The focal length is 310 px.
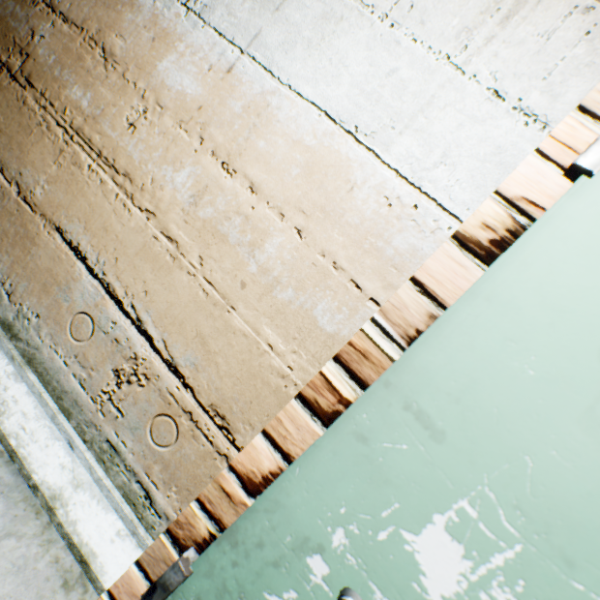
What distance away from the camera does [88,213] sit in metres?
1.20

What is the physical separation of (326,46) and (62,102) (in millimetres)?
1087

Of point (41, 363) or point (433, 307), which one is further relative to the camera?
point (41, 363)

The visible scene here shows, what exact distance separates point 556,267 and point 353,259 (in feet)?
1.68

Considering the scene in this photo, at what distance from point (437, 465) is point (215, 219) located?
3.10 ft

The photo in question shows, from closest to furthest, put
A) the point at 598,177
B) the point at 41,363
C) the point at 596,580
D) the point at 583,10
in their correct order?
the point at 596,580 < the point at 598,177 < the point at 583,10 < the point at 41,363

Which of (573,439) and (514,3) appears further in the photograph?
(514,3)

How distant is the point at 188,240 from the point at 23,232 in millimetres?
762

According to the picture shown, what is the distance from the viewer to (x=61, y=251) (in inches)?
48.1

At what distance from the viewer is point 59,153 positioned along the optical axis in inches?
49.3

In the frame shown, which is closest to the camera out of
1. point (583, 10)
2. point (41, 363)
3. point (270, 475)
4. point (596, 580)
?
point (596, 580)

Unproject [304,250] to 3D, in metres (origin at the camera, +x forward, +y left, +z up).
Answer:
(0.99, -0.01, 0.16)

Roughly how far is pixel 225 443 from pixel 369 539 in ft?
1.95

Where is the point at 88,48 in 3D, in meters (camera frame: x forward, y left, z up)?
(1.25, 0.85, 1.01)

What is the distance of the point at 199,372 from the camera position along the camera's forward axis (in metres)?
1.05

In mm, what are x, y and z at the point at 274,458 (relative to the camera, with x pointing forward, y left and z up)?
(665, 55, -339)

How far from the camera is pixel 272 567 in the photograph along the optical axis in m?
0.60

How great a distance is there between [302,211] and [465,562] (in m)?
0.91

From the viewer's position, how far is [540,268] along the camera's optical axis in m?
0.53

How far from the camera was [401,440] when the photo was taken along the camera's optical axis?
562 millimetres

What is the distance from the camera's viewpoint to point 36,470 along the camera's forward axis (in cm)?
109

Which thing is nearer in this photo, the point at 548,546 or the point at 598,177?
the point at 548,546

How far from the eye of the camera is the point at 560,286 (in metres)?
0.52
